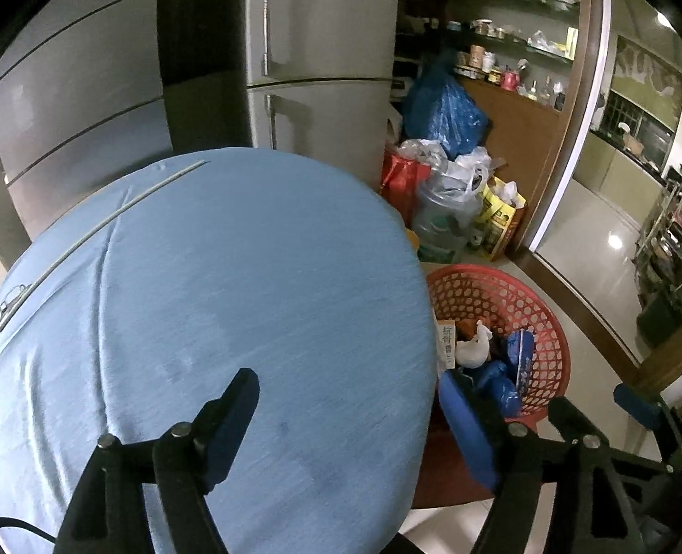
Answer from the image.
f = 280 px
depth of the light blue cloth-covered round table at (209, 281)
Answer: 28.3 cm.
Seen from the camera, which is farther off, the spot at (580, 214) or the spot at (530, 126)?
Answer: The spot at (580, 214).
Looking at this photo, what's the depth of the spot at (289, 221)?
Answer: 36.1 cm.
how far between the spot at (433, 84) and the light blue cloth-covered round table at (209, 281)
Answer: 138.2 cm.
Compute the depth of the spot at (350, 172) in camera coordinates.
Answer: 104.3 cm.
